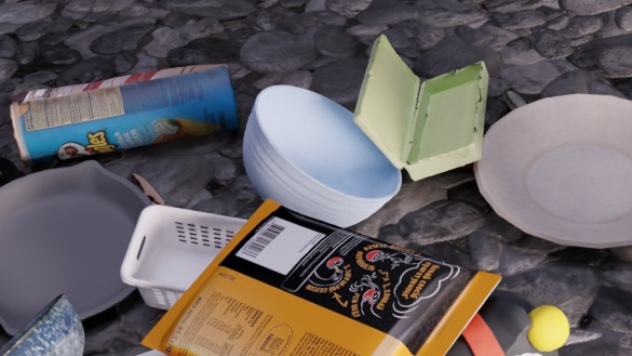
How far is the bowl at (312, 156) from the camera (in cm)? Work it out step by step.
Endpoints: (245, 127), (400, 188)
Real size ≈ 14.9 cm
Apparent size = √((400 − 245)² + (188 − 127)²) = 167 px
Focal length ≈ 990 px
Depth = focal length × real size ÷ apparent size = 990 × 14.9 ÷ 167 = 88.3 cm
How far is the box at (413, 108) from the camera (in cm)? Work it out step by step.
Endpoints: (357, 98), (484, 132)
Real size ≈ 12.5 cm
Apparent size = √((484 − 357)² + (132 − 98)²) = 131 px
Depth = focal length × real size ÷ apparent size = 990 × 12.5 ÷ 131 = 94.5 cm
